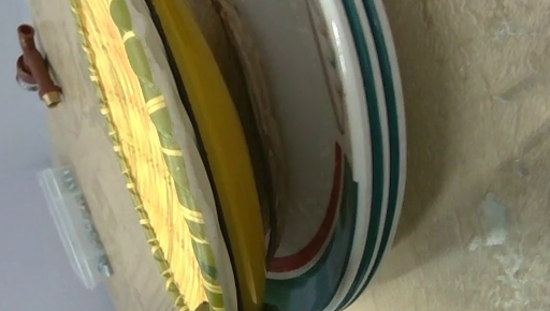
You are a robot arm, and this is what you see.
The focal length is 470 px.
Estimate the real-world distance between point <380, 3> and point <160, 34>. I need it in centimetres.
Roughly 5.4 cm
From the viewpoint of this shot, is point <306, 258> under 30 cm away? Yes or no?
Yes
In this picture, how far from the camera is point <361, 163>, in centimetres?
Roughly 11.8 cm
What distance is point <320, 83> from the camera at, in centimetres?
Roughly 14.2 cm
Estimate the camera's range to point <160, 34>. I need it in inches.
Roughly 3.8 in
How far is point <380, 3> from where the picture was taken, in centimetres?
Roughly 11.7 cm
